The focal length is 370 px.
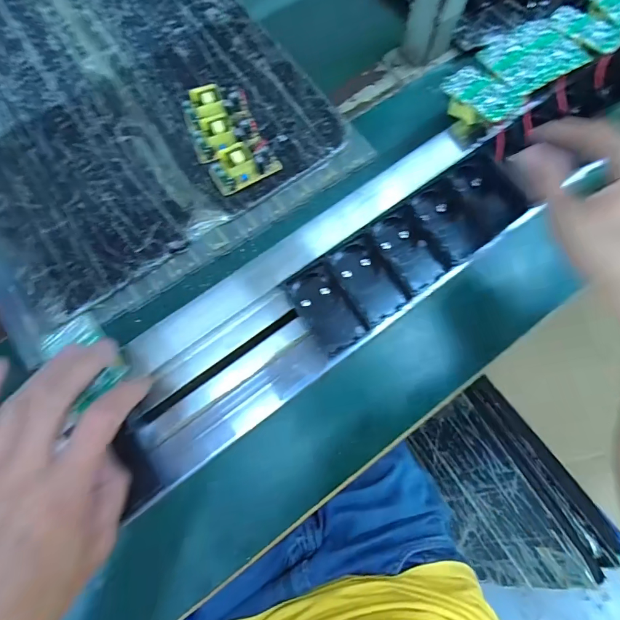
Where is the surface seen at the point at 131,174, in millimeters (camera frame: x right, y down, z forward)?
(-182, -139, 383)

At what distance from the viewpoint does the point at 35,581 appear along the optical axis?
0.188 metres

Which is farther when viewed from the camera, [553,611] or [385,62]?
[553,611]

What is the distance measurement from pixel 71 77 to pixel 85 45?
0.044 metres

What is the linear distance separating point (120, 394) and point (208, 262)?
0.168m

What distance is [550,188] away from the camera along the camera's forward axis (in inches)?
10.03

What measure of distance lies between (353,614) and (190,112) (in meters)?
0.519

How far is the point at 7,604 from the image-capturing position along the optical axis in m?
0.178

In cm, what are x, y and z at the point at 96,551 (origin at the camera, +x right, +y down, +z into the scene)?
(-12.6, 14.3, 22.1)

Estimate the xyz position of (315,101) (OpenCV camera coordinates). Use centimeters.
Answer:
(0.6, -22.6, 40.6)

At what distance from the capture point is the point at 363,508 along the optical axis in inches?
16.94

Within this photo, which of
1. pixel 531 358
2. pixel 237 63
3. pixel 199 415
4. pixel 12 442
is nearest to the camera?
pixel 12 442

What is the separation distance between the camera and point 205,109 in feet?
1.247

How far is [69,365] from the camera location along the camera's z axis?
23.5cm

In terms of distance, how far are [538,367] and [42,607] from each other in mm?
508

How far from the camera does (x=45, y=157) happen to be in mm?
388

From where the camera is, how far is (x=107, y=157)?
0.388 m

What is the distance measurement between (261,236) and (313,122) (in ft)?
0.451

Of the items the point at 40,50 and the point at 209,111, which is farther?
the point at 40,50

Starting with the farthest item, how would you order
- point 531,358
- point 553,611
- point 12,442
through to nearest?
1. point 553,611
2. point 531,358
3. point 12,442

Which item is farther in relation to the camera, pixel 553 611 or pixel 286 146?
pixel 553 611

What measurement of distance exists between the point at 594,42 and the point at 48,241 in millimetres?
537

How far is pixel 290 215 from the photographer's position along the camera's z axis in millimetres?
385
